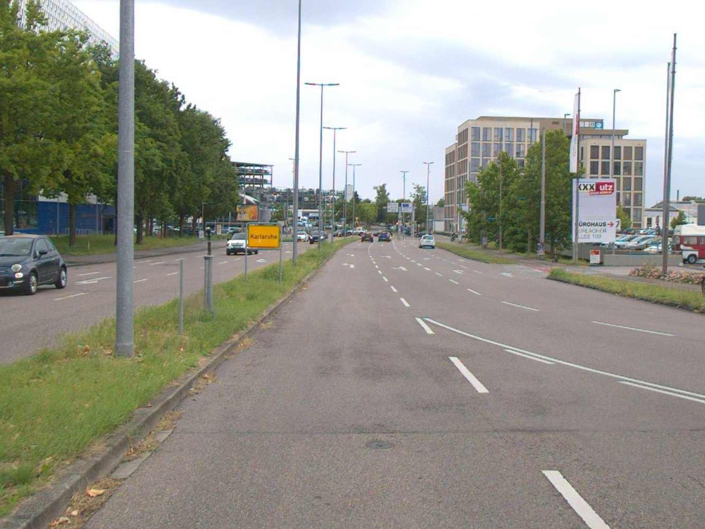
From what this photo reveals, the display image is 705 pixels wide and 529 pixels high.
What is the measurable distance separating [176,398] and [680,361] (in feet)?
24.7

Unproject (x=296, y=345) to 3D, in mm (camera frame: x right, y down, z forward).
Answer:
(-826, 1161, 12743)

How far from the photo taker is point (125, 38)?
9.50 meters

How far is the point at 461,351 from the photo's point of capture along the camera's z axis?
12.6 m

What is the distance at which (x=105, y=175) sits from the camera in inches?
2238

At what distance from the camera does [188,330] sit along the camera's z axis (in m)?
11.7

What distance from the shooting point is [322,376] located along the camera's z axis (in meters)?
9.94

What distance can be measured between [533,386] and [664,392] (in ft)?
4.68

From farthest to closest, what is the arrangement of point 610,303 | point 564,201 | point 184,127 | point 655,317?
1. point 184,127
2. point 564,201
3. point 610,303
4. point 655,317

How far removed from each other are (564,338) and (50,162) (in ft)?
124

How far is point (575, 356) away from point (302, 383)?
4.75 m

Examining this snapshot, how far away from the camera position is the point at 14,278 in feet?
71.2

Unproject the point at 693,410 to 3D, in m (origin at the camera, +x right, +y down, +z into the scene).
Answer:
(3.36, 1.37, 8.28)

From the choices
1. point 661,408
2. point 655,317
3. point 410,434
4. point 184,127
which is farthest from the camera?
point 184,127

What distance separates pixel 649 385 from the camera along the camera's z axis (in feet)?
31.8

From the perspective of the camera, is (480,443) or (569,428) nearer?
(480,443)

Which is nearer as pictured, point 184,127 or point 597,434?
point 597,434

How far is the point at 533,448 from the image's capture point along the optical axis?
6611 millimetres

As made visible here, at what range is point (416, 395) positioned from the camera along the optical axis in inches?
346

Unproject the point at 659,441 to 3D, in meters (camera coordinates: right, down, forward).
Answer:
(2.50, 1.37, 6.85)

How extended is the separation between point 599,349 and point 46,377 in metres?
8.54

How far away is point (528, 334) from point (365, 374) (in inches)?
240

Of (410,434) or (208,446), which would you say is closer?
(208,446)
